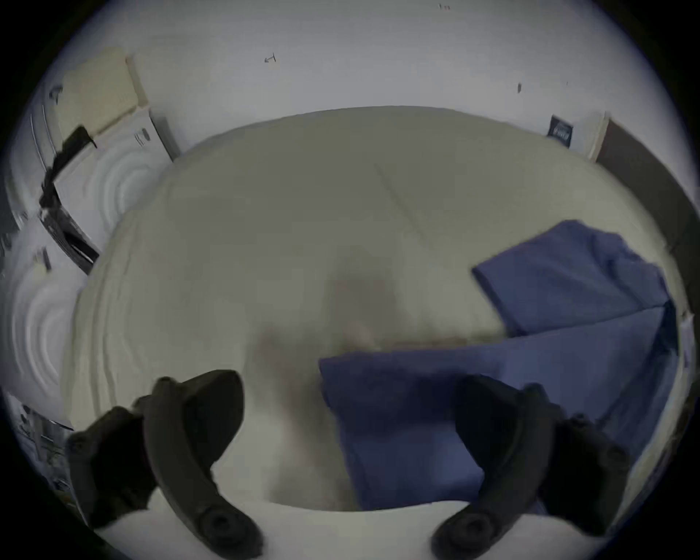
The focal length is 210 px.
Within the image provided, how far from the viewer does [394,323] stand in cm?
12.3

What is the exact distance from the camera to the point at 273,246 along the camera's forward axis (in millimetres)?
170

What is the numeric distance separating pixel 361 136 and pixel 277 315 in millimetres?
325

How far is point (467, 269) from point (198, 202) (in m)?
0.360

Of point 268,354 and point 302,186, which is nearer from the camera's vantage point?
point 268,354

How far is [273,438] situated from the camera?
0.094 m

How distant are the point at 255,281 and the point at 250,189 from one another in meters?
0.157

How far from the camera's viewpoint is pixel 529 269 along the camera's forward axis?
12.9cm

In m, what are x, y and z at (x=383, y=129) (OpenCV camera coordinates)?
(0.062, -0.286, 0.319)

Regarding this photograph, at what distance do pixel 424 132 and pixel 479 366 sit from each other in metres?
0.390

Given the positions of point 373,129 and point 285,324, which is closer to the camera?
point 285,324

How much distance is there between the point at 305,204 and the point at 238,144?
0.419 m

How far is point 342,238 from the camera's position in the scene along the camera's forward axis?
0.544 feet

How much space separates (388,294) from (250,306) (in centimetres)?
10.0

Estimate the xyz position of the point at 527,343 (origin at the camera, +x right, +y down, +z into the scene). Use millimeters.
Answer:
(108, 38, 92)

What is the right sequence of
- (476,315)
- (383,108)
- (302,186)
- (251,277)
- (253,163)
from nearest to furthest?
1. (476,315)
2. (251,277)
3. (302,186)
4. (253,163)
5. (383,108)

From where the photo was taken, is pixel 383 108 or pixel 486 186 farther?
pixel 383 108

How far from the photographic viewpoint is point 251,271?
15.9cm

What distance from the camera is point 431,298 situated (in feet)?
0.423

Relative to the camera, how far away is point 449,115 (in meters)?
0.405

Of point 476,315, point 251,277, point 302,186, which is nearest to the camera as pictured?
point 476,315

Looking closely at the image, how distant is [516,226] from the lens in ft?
0.510

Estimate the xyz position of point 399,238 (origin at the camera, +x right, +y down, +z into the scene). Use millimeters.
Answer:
(39, -34, 159)
